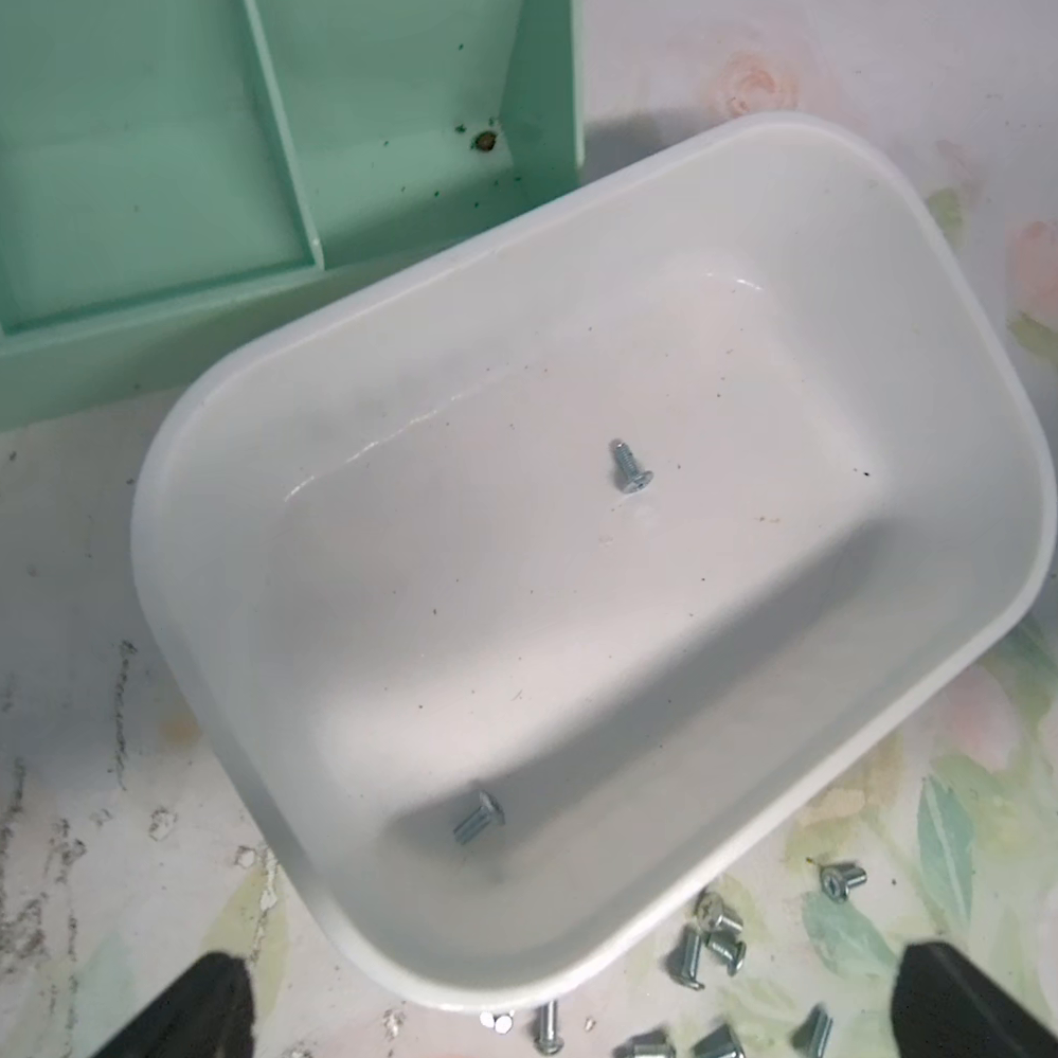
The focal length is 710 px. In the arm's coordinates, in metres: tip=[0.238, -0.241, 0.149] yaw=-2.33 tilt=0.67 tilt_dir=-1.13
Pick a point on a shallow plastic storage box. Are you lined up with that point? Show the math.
Shallow plastic storage box: at (432, 617)
Where the gripper would land if lowered straight down: (459, 782)
Error right in the image ≈ -0.009 m
Error up in the image ≈ 0.049 m
Image right, in the arm's axes = (cos(yaw), sin(yaw)) = (cos(-2.33), sin(-2.33)) = (-0.688, -0.725)
Image up, in the arm's axes = (-sin(yaw), cos(yaw)) = (0.725, -0.688)
Move = error right × image right + error up × image up = -0.009 × (-0.688, -0.725) + 0.049 × (0.725, -0.688) = (0.042, -0.027) m
New position = tip + move = (0.238, -0.241) + (0.042, -0.027) = (0.280, -0.268) m
Length of the move = √(0.042² + (-0.027)²) = 0.050 m
Lined up (within 0.02 m)? 0.050 ≥ 0.02, so no
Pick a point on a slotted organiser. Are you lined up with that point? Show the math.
Slotted organiser: at (1, 145)
Where the gripper would land if lowered straight down: (459, 782)
Error right in the image ≈ -0.129 m
Error up in the image ≈ 0.165 m
Image right, in the arm's axes = (cos(yaw), sin(yaw)) = (cos(-2.33), sin(-2.33)) = (-0.688, -0.725)
Image up, in the arm's axes = (-sin(yaw), cos(yaw)) = (0.725, -0.688)
Move = error right × image right + error up × image up = -0.129 × (-0.688, -0.725) + 0.165 × (0.725, -0.688) = (0.208, -0.020) m
New position = tip + move = (0.238, -0.241) + (0.208, -0.020) = (0.446, -0.261) m
Length of the move = √(0.208² + (-0.020)²) = 0.209 m
Lined up (within 0.02 m)? 0.209 ≥ 0.02, so no
